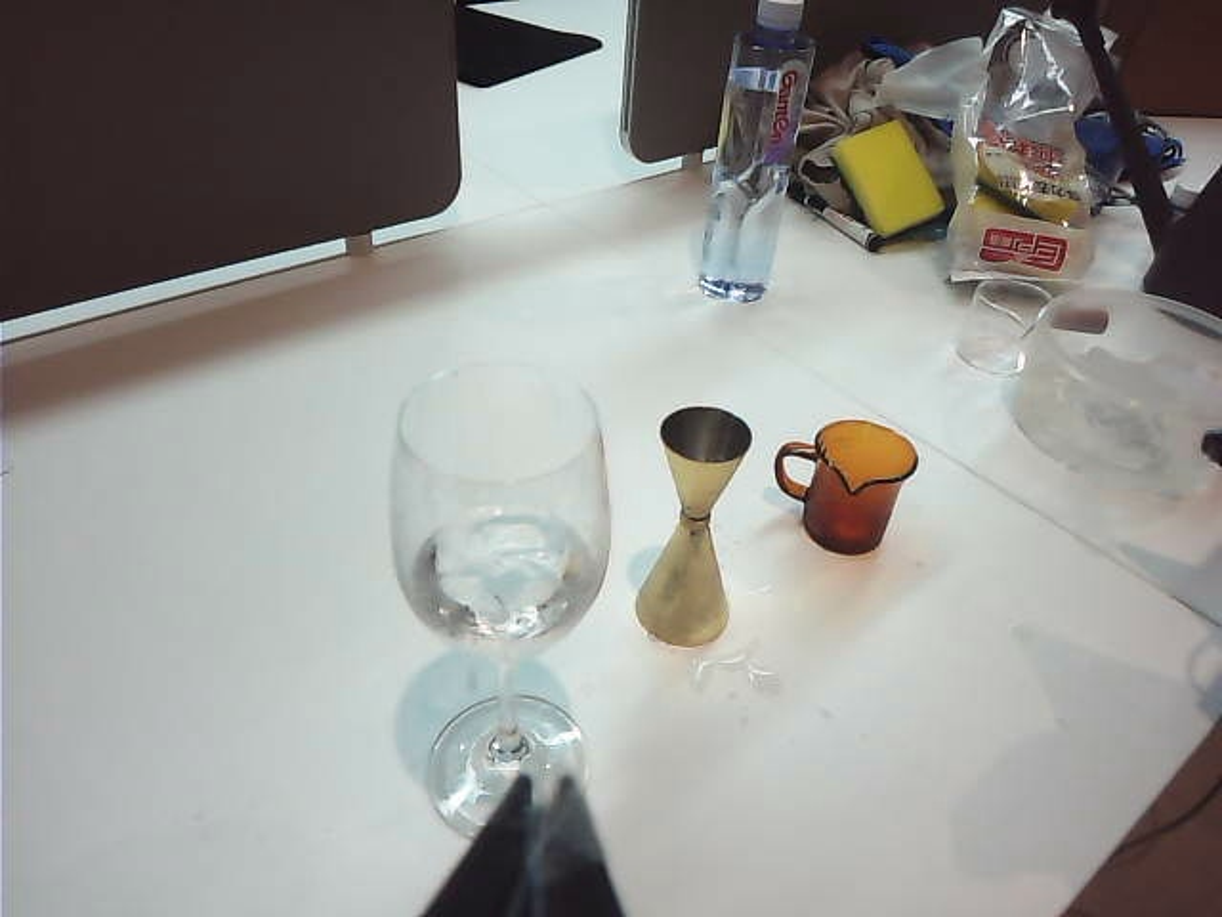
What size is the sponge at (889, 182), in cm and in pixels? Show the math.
True size ~ 10.2 cm
Opposite edges: (864, 132), (911, 226)
Size in the image = sqrt((911 - 864)**2 + (226 - 132)**2) = 105 px
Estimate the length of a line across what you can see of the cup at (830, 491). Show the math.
True size ~ 7.8 cm
Opposite edges: (809, 536), (865, 421)
Size in the image = sqrt((865 - 809)**2 + (536 - 421)**2) = 128 px
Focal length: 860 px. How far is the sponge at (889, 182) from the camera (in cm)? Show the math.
Depth = focal length * true size / size in the image = 860 * 10.2 / 105 = 83.5 cm
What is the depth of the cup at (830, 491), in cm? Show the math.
Depth = focal length * true size / size in the image = 860 * 7.8 / 128 = 52.4 cm
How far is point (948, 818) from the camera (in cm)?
39.8
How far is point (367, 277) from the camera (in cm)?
74.3
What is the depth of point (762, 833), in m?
0.39
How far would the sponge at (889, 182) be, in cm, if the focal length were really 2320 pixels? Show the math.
Depth = focal length * true size / size in the image = 2320 * 10.2 / 105 = 225.4 cm
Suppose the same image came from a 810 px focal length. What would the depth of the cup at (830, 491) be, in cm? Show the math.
Depth = focal length * true size / size in the image = 810 * 7.8 / 128 = 49.4 cm
